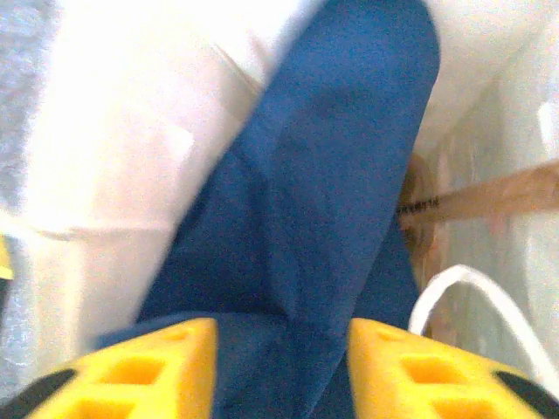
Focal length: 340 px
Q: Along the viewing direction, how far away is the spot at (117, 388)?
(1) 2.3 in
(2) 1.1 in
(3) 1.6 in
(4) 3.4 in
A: (1)
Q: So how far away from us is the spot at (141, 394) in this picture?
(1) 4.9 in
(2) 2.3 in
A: (2)
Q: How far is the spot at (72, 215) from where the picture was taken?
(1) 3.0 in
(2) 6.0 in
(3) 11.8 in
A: (1)
